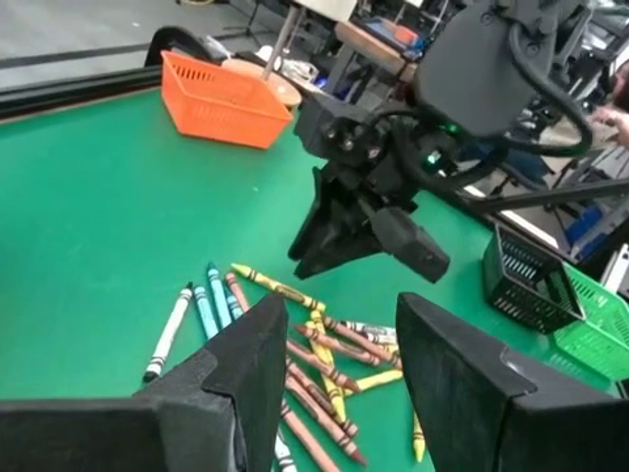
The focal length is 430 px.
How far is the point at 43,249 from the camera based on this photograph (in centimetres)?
29.2

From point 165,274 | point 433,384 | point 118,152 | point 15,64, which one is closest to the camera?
point 433,384

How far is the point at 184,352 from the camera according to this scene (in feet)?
0.941

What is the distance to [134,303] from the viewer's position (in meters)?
0.296

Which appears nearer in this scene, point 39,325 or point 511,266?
point 39,325

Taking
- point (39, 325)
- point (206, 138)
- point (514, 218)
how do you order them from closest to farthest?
point (39, 325) → point (206, 138) → point (514, 218)

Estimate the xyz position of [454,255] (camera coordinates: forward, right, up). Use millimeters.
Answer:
(605, 197, -27)

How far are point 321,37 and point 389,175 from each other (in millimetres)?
3317

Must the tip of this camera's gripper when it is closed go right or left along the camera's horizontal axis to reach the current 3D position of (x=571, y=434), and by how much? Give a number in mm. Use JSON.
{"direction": "right", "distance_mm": 21}

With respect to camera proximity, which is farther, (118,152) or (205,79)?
(205,79)

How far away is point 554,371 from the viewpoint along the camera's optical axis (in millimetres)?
67

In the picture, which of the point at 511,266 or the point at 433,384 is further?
the point at 511,266

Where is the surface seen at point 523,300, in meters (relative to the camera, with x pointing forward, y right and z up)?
(0.516, 0.252, -0.078)

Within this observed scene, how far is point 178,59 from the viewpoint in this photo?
1.729 ft

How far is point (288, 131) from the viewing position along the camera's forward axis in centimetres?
67.4

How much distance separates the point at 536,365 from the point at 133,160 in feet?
1.389

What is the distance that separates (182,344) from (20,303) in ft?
0.338

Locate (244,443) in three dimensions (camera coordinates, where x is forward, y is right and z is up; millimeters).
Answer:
(65, -11, -32)

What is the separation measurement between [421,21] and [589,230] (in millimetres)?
2088

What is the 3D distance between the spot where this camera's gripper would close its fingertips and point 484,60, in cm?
19.5

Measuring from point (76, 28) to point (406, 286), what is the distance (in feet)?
8.494

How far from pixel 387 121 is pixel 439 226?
1.300 ft

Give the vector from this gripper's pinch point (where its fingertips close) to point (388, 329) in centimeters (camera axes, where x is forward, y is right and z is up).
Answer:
(29.5, 6.3, -6.9)

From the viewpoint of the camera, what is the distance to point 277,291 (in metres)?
0.373

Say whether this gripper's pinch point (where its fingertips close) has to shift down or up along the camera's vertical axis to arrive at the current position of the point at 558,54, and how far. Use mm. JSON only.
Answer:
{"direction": "up", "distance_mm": 121}

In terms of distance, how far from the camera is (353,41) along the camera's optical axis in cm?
183.0

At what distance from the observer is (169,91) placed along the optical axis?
1.631ft
